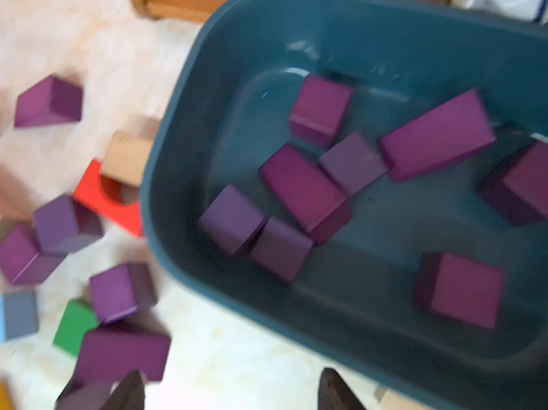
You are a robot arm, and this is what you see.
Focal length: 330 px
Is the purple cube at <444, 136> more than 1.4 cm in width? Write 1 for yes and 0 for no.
1

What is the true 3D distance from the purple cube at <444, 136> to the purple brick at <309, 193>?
Around 7.8 cm

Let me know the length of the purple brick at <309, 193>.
Around 6.1 cm

